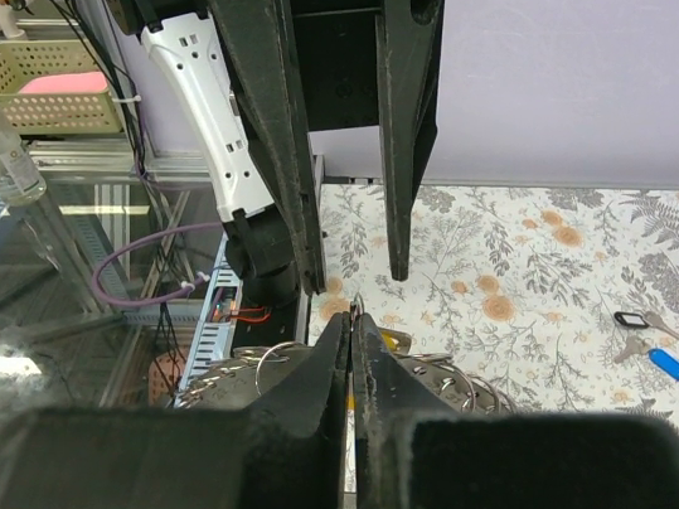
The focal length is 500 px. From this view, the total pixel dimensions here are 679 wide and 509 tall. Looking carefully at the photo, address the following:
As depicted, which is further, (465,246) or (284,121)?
(465,246)

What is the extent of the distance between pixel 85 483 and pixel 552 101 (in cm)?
83.0

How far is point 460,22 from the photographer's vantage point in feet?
2.200

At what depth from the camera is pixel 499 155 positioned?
0.818 m

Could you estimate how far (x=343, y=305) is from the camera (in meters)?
0.614

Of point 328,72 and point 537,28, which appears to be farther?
point 537,28

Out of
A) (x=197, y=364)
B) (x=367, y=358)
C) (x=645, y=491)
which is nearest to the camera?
(x=645, y=491)

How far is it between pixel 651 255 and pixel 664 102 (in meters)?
0.252

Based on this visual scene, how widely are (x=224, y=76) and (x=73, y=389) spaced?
370 mm

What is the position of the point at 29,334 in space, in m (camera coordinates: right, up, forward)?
(-0.368, -0.095, 0.591)

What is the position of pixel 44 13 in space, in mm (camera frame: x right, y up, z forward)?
(-681, 557, 1157)

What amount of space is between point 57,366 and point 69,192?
334mm

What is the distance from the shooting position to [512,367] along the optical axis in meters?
0.546

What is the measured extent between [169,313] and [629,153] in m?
0.757

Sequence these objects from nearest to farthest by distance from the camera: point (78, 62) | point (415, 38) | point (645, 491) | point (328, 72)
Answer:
point (645, 491) → point (415, 38) → point (328, 72) → point (78, 62)

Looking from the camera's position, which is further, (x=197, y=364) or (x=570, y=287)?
(x=570, y=287)

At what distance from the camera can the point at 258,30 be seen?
140 mm

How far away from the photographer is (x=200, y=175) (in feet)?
2.653

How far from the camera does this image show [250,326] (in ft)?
1.920

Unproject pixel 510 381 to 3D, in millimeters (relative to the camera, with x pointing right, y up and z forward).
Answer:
(189, -140, 535)

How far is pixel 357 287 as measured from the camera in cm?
63.4

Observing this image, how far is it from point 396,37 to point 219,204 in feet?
1.275

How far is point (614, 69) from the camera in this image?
0.704 metres
